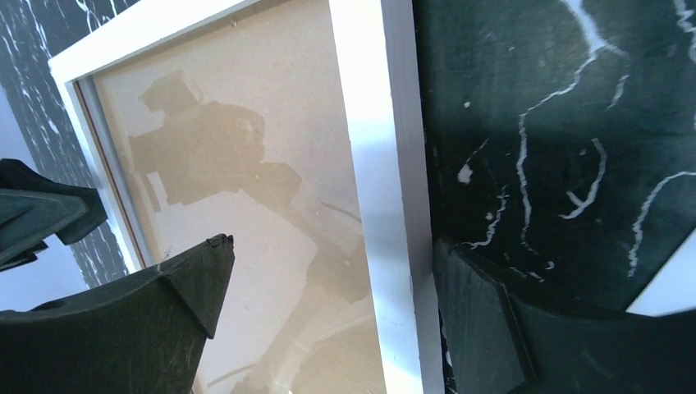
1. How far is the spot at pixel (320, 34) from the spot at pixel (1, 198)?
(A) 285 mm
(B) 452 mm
(A) 285 mm
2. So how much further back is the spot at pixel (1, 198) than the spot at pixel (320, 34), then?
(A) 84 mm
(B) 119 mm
(B) 119 mm
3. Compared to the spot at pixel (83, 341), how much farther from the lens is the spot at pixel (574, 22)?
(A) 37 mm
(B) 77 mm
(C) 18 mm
(A) 37 mm
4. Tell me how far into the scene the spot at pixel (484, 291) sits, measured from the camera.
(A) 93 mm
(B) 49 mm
(A) 93 mm
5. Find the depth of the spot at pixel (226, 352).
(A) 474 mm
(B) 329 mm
(B) 329 mm
